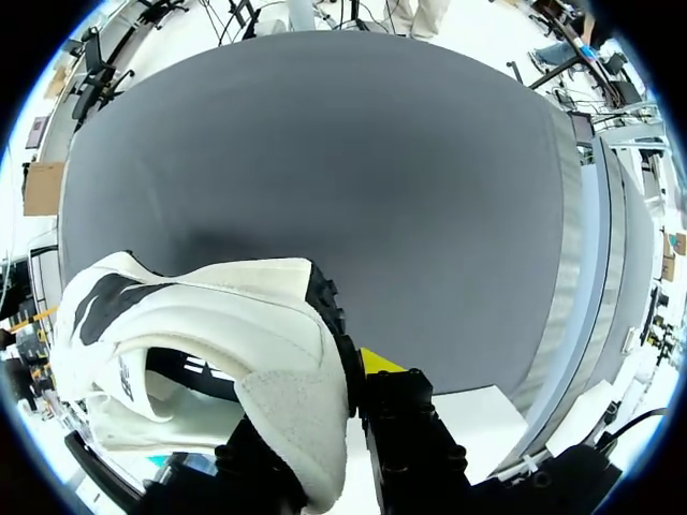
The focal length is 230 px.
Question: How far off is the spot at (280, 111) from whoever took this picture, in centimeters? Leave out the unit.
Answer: 28.0

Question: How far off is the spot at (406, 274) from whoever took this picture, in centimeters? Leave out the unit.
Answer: 31.5

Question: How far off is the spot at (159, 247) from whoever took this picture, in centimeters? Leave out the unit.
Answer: 31.1

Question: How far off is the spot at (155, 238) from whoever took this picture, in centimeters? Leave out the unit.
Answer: 30.9

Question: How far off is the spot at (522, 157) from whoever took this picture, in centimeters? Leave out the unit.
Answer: 28.4

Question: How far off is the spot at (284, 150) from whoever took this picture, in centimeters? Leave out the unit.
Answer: 29.0

